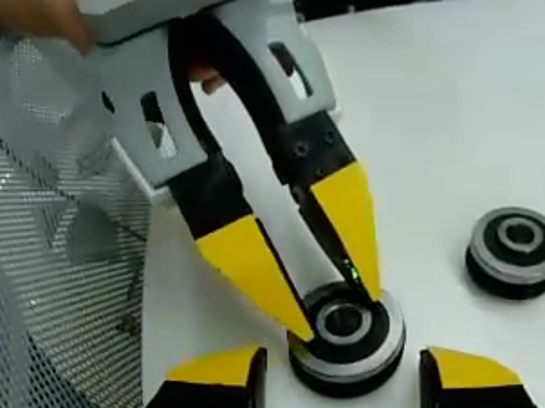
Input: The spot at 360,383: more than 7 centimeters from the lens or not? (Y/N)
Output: Y
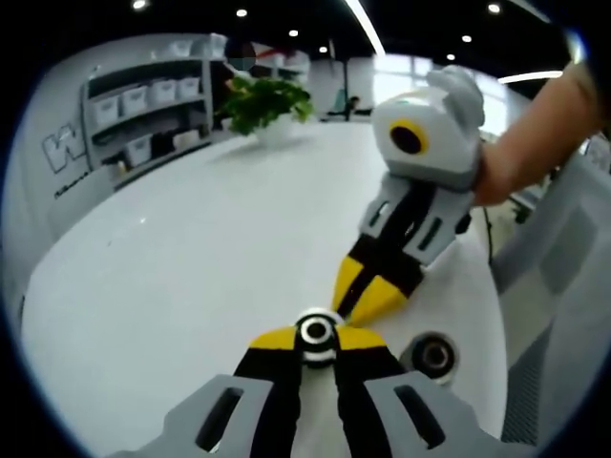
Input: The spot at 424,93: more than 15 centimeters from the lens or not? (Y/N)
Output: N
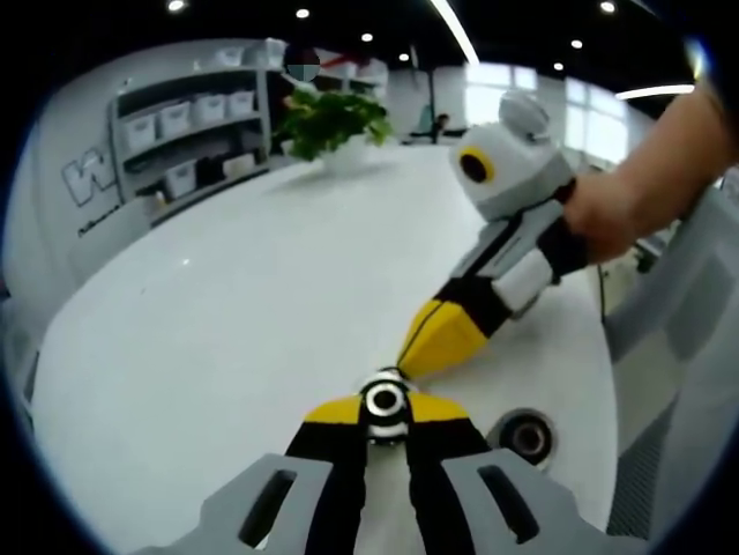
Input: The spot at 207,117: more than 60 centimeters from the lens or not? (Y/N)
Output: Y
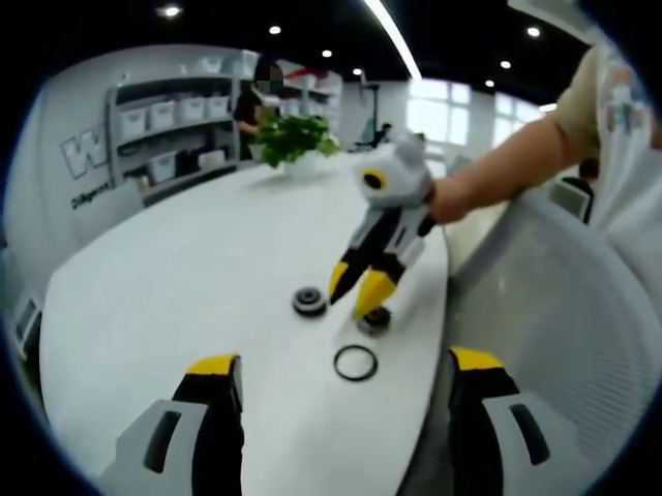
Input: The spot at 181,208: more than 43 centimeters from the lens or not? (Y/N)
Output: Y
